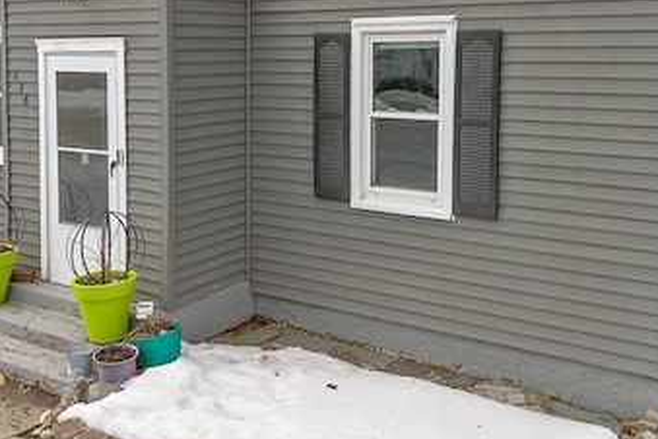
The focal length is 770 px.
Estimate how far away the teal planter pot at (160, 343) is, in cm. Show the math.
Edge pixels: (133, 345), (182, 329)
Physical size: about 35.4 cm
Size in the image = sqrt((182 - 133)^2 + (345 - 329)^2) = 52 px
Distance = focal length * physical size / size in the image = 770 * 35.4 / 52 = 524.2 cm
